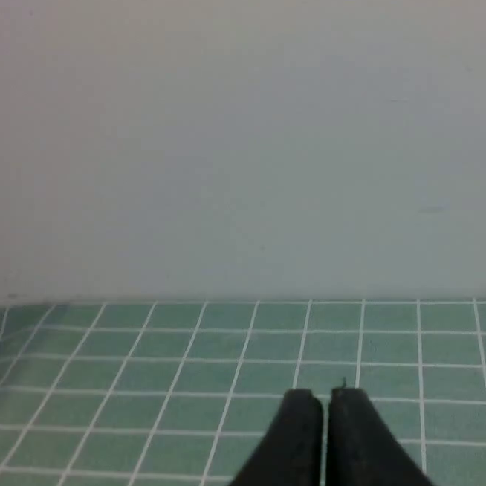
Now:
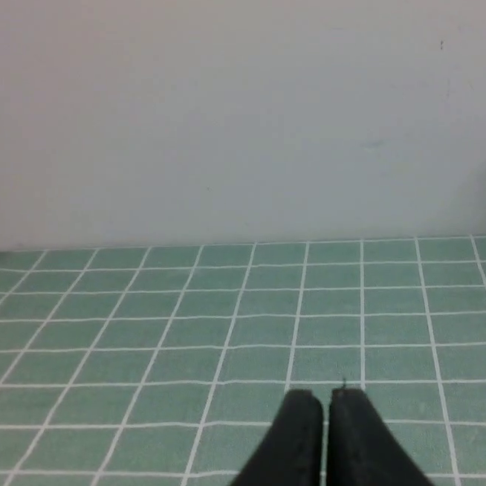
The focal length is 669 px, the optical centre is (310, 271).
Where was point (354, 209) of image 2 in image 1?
[413, 276]
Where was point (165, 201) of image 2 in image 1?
[223, 261]
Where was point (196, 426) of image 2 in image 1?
out of view
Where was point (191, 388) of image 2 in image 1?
hidden
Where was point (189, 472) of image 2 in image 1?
out of view
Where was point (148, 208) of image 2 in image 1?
[207, 268]
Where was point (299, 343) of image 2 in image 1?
hidden
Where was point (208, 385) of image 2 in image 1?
hidden
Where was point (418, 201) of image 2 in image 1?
[479, 271]
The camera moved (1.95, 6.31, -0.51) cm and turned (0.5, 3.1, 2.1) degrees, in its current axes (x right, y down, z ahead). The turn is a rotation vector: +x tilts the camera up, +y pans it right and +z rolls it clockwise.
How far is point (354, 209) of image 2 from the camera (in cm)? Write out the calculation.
Match in image 1: (413, 276)
Lens distortion: small
Corrected for the turn = (413, 276) rotated by (-0.5, -3.1, -2.1) degrees = (376, 279)
Parallax in y = 279 - 209 = 70 px
Pixels from centre = 279 - 271 = 8 px
Depth = (focal length * move down - pixels from centre * move ahead) / parallax = (669 * 6.31 - 8 * (-0.51)) / 70 = (4221.39 - (-4.08)) / 70 = 4225.47 / 70 = 60.4 cm
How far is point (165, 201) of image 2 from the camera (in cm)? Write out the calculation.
Match in image 1: (223, 261)
Lens distortion: small
Corrected for the turn = (223, 261) rotated by (-0.5, -3.1, -2.1) degrees = (186, 271)
Parallax in y = 271 - 201 = 70 px
Pixels from centre = 271 - 271 = 0 px
Depth = (focal length * move down - pixels from centre * move ahead) / parallax = (669 * 6.31 - 0 * (-0.51)) / 70 = (4221.39 - 0) / 70 = 4221.39 / 70 = 60.3 cm
